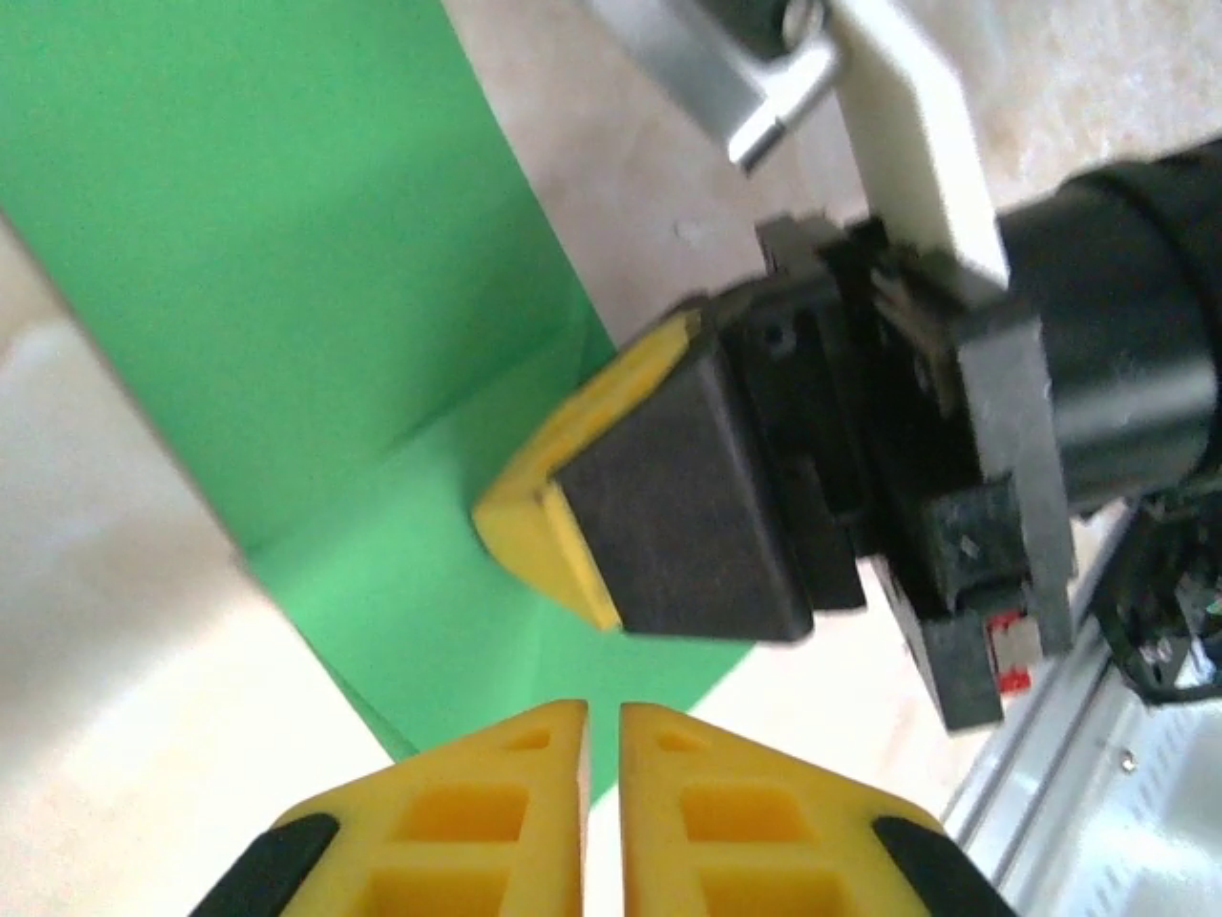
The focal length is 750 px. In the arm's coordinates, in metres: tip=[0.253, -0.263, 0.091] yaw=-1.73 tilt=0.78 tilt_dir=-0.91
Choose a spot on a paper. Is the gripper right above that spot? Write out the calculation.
Paper: at (268, 230)
Where the gripper would land: (396, 652)
Error right in the picture ≈ -0.029 m
Error up in the picture ≈ 0.085 m
Picture right, in the arm's axes = (cos(yaw), sin(yaw)) = (cos(-1.73), sin(-1.73)) = (-0.159, -0.987)
Picture up, in the arm's axes = (-sin(yaw), cos(yaw)) = (0.987, -0.159)
Move = error right · picture right + error up · picture up = -0.029 · (-0.159, -0.987) + 0.085 · (0.987, -0.159) = (0.089, 0.015) m
New position = tip + move = (0.253, -0.263) + (0.089, 0.015) = (0.342, -0.248) m
Length of the move = √(0.089² + 0.015²) = 0.090 m
Lined up (within 0.02 m)? 0.090 ≥ 0.02, so no
